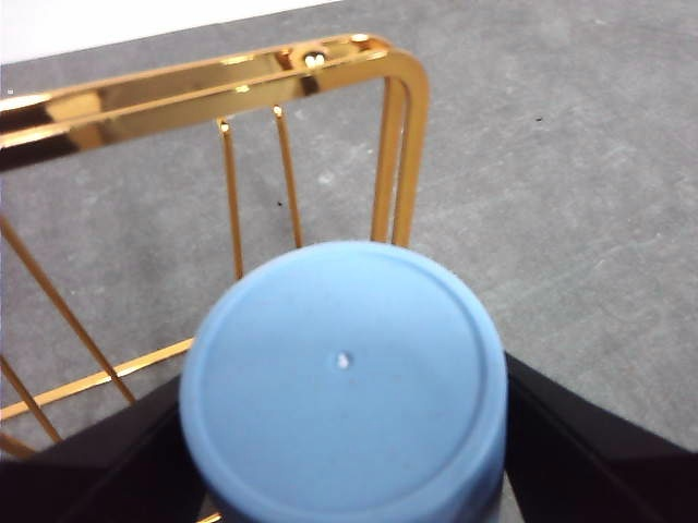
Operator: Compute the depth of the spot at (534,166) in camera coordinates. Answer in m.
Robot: 0.380 meters
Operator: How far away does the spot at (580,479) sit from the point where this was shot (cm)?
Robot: 8.5 centimeters
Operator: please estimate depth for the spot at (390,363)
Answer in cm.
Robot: 8.4 centimeters
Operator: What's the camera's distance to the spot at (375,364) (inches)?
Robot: 3.3 inches
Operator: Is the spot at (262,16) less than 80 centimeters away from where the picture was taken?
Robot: yes
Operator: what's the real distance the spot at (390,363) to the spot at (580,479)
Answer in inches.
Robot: 1.5 inches
